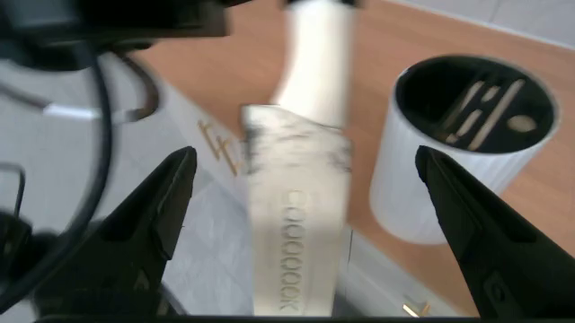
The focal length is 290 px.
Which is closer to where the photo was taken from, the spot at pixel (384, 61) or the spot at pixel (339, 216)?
the spot at pixel (339, 216)

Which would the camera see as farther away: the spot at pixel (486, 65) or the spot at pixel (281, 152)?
the spot at pixel (486, 65)

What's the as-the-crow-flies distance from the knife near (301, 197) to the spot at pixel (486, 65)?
30.5 centimeters

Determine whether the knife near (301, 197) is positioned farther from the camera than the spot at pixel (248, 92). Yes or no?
no

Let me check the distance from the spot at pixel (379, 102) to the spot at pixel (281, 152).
51.8 centimeters

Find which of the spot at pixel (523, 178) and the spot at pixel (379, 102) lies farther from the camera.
the spot at pixel (379, 102)

